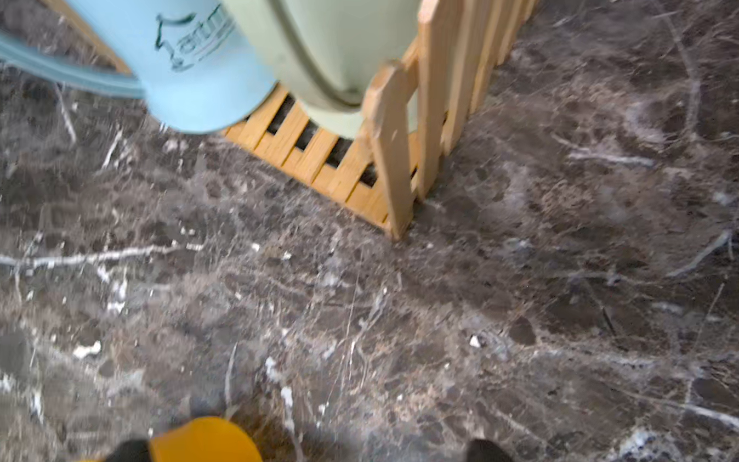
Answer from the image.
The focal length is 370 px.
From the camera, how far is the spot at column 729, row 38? Roughly 29.9 cm.
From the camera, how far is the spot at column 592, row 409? Roughly 25.2 cm.
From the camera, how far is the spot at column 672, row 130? Roughly 28.8 cm.
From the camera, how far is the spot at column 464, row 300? Roughly 27.4 cm.
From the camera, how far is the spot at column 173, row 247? Roughly 30.8 cm.
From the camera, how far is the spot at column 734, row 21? Roughly 30.2 cm.
